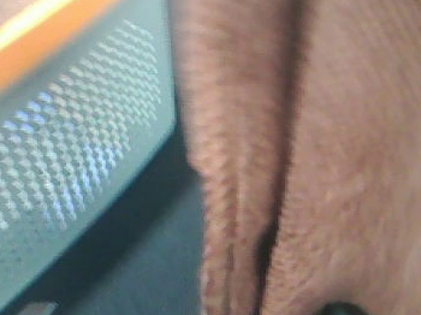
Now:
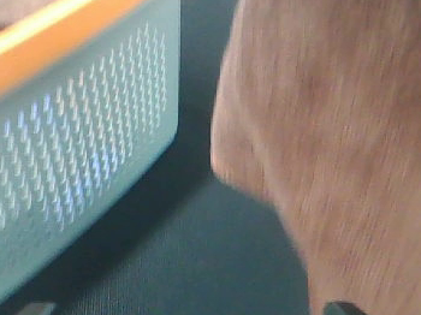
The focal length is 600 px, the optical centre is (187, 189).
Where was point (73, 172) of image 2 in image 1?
[72, 170]
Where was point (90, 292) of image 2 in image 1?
[96, 287]
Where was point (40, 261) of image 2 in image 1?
[46, 259]
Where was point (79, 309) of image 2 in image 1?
[86, 304]
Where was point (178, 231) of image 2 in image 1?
[181, 222]
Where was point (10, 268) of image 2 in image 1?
[16, 268]
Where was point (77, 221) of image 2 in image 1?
[80, 218]
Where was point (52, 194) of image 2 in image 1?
[51, 194]
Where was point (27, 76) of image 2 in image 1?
[15, 81]
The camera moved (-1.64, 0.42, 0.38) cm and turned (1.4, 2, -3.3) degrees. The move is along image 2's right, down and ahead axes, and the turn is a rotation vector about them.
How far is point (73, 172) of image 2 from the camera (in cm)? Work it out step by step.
Match in image 1: (72, 170)
Lens distortion: small
With the camera's turn undone = (72, 170) rotated by (-1.4, -2, 3.3) degrees = (51, 177)
Disparity in x = 51 - 73 = -22 px
Pixels from centre = 51 - 187 = -136 px
Depth = (focal length × move right - pixels from centre × move ahead) / disparity = (600 × (-1.64) - (-136) × 0.38) / (-22) = (-984 - (-51.68)) / (-22) = -932.32 / (-22) = 42.4 cm
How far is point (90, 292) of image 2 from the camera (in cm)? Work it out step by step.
Match in image 1: (96, 287)
Lens distortion: small
With the camera's turn undone = (96, 287) rotated by (-1.4, -2, 3.3) degrees = (68, 297)
Disparity in x = 68 - 90 = -22 px
Pixels from centre = 68 - 187 = -119 px
Depth = (focal length × move right - pixels from centre × move ahead) / disparity = (600 × (-1.64) - (-119) × 0.38) / (-22) = (-984 - (-45.22)) / (-22) = -938.78 / (-22) = 42.7 cm
